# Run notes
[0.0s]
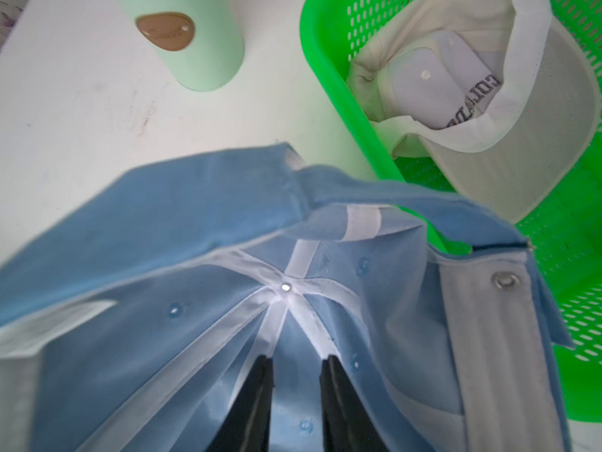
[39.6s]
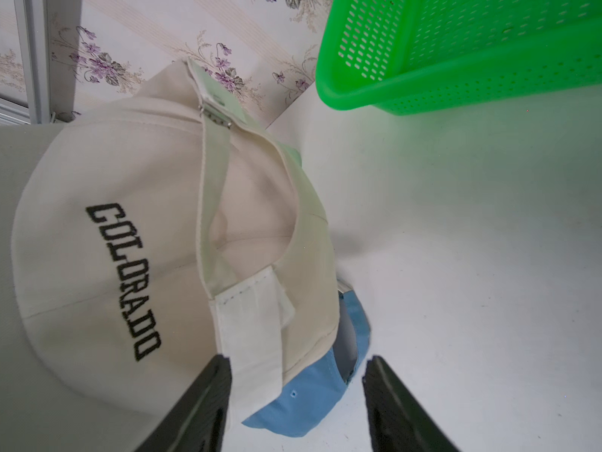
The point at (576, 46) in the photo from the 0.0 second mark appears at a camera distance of 24.5 cm.
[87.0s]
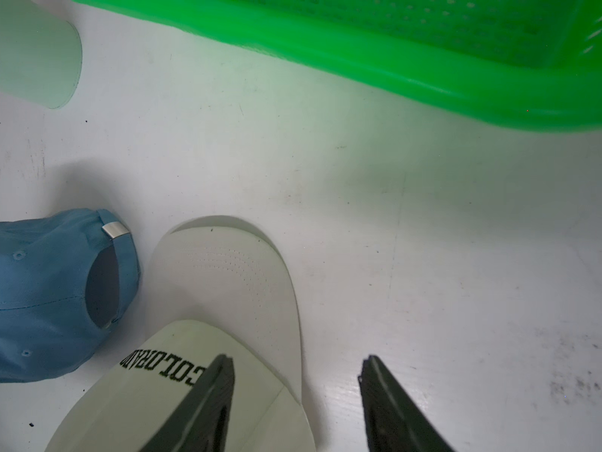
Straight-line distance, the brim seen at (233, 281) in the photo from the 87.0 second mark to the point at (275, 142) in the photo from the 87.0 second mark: 12.0 cm.
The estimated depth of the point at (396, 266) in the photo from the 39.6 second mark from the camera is 27.4 cm.
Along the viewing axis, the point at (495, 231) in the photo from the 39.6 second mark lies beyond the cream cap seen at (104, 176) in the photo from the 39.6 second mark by 8.9 cm.
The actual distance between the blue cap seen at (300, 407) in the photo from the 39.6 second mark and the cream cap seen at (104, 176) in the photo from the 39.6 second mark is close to 23.9 cm.
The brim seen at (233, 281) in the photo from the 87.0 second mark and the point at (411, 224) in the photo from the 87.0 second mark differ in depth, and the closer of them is the point at (411, 224) in the photo from the 87.0 second mark.
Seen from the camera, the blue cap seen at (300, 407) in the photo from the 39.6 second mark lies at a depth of 24.1 cm.
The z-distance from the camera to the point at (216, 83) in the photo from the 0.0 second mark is 32.5 cm.
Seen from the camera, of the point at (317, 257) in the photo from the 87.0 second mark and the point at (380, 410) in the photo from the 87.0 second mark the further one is the point at (317, 257) in the photo from the 87.0 second mark.
